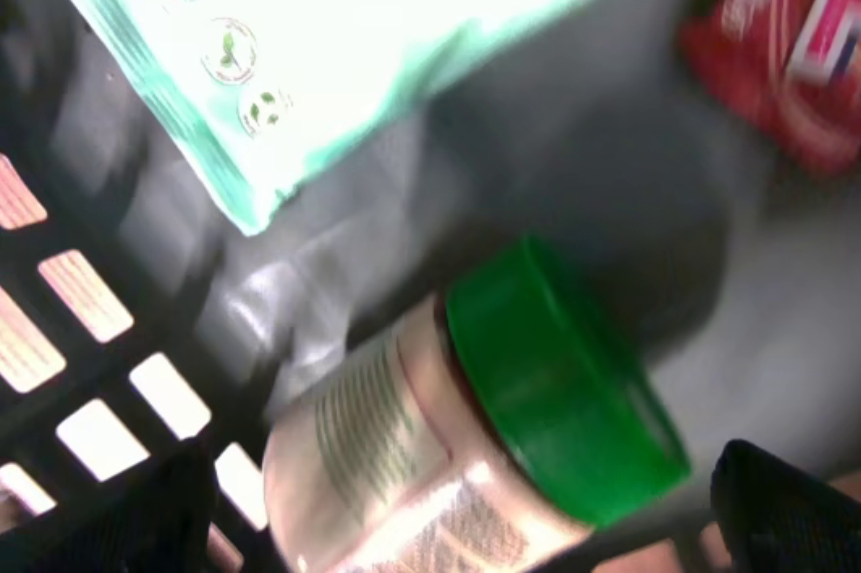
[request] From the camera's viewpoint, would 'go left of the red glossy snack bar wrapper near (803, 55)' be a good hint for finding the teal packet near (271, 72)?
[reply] yes
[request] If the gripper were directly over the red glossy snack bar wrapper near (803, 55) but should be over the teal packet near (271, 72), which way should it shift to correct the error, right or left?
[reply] left
